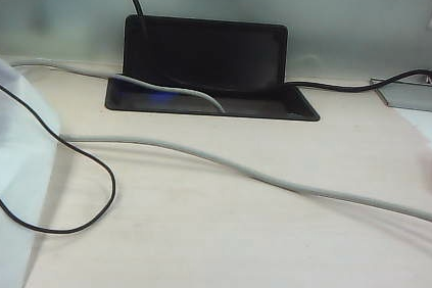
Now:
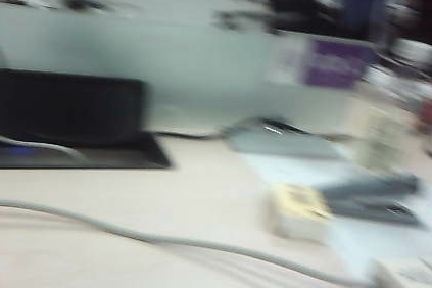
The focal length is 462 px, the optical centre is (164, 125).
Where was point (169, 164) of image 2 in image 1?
[314, 117]
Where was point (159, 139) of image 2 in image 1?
[303, 90]
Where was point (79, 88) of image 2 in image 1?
[218, 34]
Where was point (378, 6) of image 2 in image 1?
out of view
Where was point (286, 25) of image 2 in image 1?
out of view
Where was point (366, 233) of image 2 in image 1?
out of view
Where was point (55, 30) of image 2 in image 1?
out of view
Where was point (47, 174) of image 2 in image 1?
[189, 118]
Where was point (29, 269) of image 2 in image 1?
[181, 205]
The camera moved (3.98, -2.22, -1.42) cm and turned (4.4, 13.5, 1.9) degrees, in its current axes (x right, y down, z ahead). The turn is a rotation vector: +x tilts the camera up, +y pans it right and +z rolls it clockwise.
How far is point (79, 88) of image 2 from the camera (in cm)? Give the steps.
Same point in image 1: (218, 34)
Lens distortion: small
Without the rotation = (218, 34) rotated by (-4.4, -13.5, -1.9) degrees = (106, 71)
Shift in x = 106 - 79 = 27 px
Pixels from centre = 106 - 164 = -58 px
Depth = (focal length × move right - pixels from centre × move ahead) / shift = (462 × 3.98 - (-58) × (-1.42)) / 27 = (1838.76 - 82.36) / 27 = 1756.4 / 27 = 65.1 cm
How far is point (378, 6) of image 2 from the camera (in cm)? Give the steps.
Same point in image 1: out of view, so can't triangulate
Estimated depth ≈ 86.7 cm
